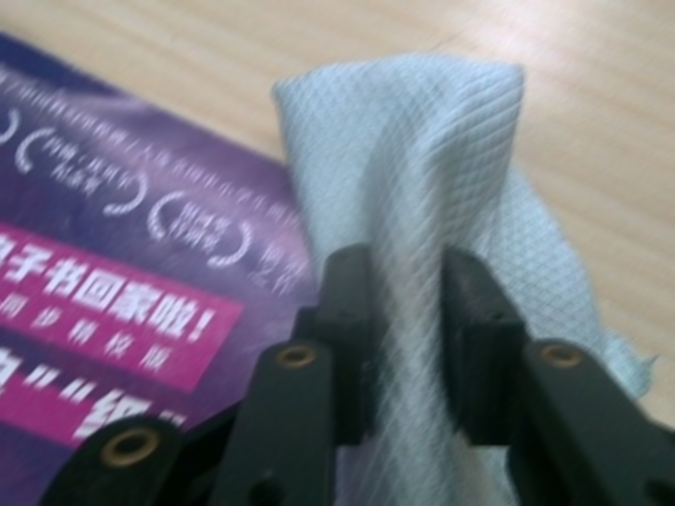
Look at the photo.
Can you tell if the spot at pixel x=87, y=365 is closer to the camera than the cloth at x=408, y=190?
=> No.
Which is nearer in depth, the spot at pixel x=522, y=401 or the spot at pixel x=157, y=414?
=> The spot at pixel x=522, y=401.
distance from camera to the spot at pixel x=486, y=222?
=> About 3.9 in.
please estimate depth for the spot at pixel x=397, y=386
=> About 3.1 in.
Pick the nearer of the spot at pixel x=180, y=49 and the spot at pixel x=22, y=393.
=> The spot at pixel x=22, y=393.
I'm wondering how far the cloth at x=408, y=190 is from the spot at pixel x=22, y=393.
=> About 3.9 in.
